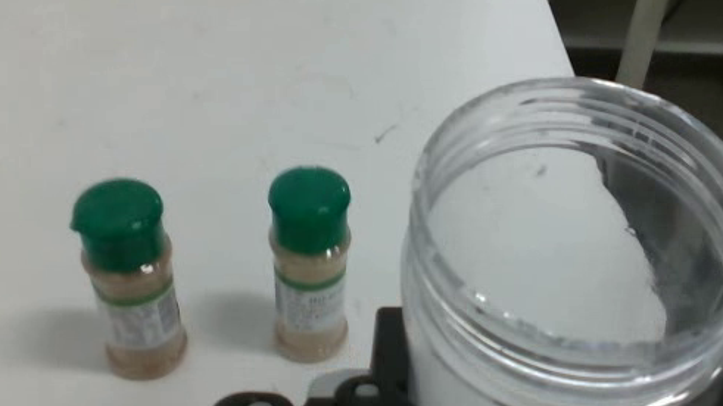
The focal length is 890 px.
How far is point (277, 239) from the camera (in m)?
0.390
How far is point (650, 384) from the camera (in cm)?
14.6
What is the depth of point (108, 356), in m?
0.433
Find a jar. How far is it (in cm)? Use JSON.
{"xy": [117, 216], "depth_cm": 36.6}
